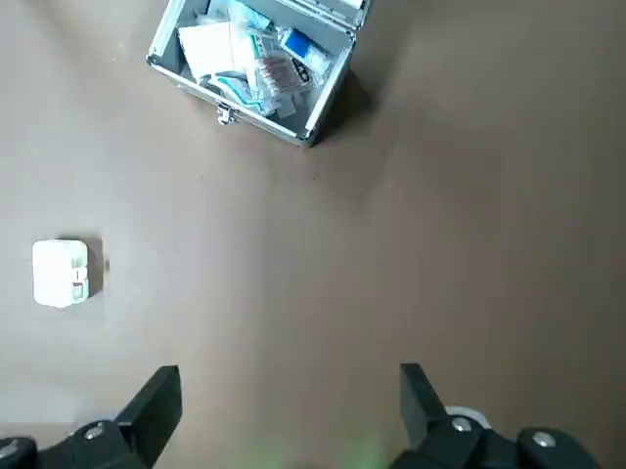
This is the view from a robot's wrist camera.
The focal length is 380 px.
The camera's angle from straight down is 6°.
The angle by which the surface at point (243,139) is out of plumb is 90°.
